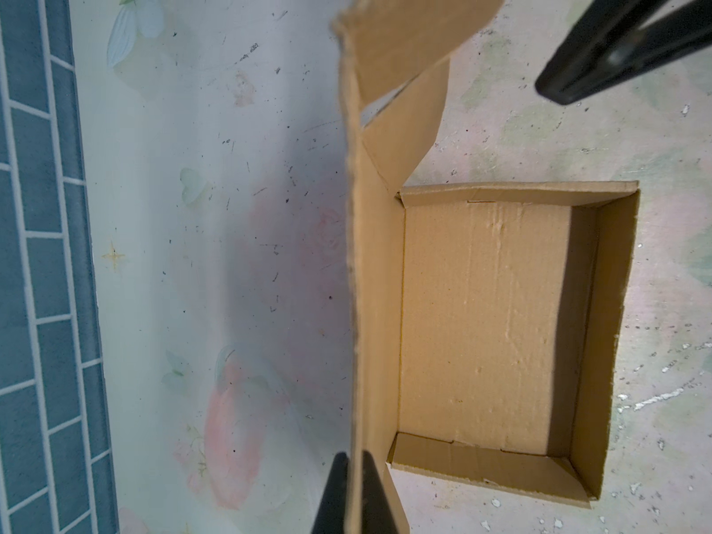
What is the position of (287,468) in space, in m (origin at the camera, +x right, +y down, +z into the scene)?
(-0.074, 0.202, 0.305)

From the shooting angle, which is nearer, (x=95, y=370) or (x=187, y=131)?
(x=187, y=131)

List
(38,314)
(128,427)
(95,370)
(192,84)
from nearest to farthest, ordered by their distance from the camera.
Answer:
(192,84) → (38,314) → (128,427) → (95,370)

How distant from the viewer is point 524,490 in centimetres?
20.6

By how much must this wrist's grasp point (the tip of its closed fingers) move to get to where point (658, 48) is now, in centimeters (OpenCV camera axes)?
(7.3, -10.6, -1.3)

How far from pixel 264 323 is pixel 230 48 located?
251 millimetres

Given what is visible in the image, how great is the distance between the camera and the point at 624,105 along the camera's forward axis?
22.1cm

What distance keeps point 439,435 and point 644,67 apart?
10.20 inches

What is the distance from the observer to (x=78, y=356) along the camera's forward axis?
372mm

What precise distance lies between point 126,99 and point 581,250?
1.516 ft

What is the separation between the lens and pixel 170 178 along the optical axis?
1.074 feet

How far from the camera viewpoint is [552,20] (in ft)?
0.759

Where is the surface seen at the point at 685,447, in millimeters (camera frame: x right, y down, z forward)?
(244, 124, 216)

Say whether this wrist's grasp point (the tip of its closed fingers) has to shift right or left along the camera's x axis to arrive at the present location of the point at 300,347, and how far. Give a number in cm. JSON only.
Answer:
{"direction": "left", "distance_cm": 5.4}

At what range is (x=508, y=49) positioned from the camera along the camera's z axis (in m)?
0.239

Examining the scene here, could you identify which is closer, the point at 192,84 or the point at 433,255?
the point at 433,255

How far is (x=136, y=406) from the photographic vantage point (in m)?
0.358

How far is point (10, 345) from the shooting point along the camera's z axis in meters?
0.310

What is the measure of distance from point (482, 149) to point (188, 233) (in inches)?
11.67

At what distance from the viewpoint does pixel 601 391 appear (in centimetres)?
20.2

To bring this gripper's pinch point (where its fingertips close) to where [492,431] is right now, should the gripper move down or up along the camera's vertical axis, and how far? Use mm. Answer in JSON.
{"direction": "down", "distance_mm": 74}

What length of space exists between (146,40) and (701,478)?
0.606 meters

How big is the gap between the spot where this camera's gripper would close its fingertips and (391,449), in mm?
185

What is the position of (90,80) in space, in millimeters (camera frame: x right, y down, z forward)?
(-299, -195, 349)

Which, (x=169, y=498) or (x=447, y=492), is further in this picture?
(x=169, y=498)

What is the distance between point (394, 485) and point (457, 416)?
0.302ft

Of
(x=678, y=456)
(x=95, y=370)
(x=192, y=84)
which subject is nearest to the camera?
(x=678, y=456)
